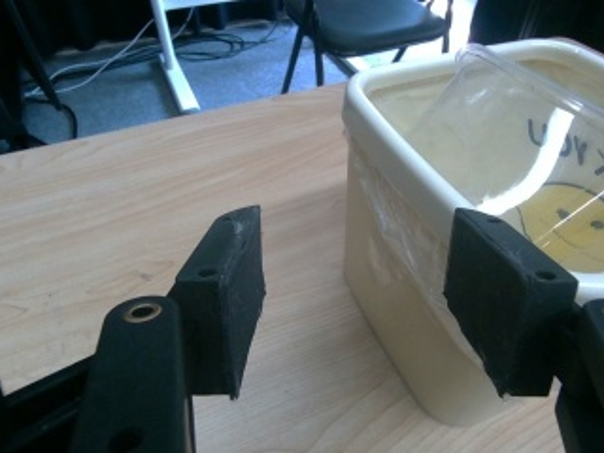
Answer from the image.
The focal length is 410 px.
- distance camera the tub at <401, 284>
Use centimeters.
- ~20.1 centimeters
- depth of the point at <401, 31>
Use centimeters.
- ~103.7 centimeters
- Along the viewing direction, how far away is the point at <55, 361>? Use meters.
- ~0.260 meters
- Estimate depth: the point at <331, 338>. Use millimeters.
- ~268 millimeters
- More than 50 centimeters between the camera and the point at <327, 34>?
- Yes
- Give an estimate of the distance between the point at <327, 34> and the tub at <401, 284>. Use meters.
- ~0.962 meters
